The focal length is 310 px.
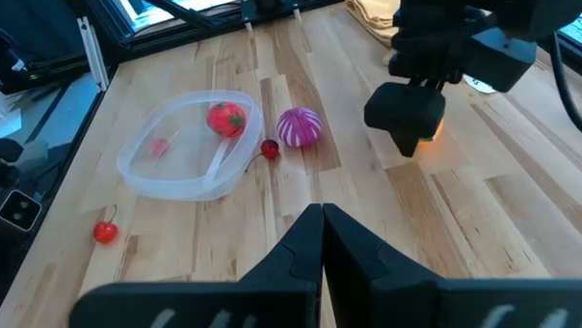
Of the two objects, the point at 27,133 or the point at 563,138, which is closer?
the point at 563,138

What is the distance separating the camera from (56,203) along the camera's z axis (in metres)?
0.432

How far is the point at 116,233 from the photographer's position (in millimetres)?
375

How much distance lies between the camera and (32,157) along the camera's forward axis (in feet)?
1.694

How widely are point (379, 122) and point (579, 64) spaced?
329 millimetres

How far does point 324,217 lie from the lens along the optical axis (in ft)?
0.304

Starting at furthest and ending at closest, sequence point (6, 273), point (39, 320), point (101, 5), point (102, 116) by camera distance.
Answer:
1. point (101, 5)
2. point (102, 116)
3. point (6, 273)
4. point (39, 320)

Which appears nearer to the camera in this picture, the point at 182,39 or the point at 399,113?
the point at 399,113

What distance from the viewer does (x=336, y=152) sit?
1.283ft

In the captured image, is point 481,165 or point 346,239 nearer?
point 346,239

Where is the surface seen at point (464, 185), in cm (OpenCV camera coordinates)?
(18.1, 2.3, 32.4)

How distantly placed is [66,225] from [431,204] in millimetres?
439

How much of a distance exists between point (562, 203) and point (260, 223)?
0.295 meters

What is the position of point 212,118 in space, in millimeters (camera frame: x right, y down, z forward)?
(-107, -62, 428)

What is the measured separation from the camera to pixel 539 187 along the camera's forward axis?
0.305 metres

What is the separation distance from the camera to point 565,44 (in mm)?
422

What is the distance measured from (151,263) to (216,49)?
0.463 metres

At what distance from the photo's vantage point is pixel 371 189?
1.129 feet

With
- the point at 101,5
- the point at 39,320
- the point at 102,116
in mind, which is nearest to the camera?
the point at 39,320

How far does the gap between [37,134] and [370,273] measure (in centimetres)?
69.9

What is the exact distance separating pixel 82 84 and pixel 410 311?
31.43 inches

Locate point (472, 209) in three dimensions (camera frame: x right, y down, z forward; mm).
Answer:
(178, 45, 305)

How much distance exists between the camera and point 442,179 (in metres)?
0.333
